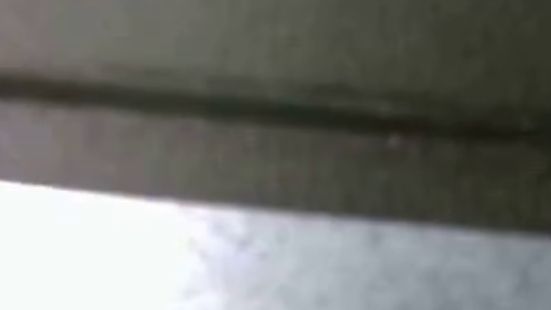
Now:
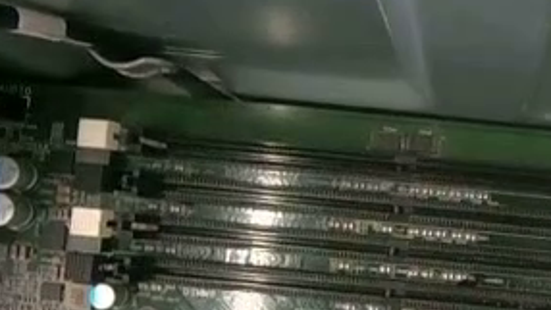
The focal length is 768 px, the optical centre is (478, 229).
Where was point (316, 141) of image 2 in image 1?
hidden
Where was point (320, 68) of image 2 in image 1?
hidden
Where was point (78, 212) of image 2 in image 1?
out of view
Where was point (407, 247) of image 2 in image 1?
out of view
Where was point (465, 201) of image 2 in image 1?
out of view
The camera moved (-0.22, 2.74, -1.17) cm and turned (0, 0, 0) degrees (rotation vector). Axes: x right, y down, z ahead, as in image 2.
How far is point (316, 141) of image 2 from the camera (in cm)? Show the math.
In image 1: hidden, so can't triangulate
Depth by eye ≈ 18.9 cm
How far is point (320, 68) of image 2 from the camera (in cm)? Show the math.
In image 1: hidden, so can't triangulate
Depth by eye ≈ 17.1 cm
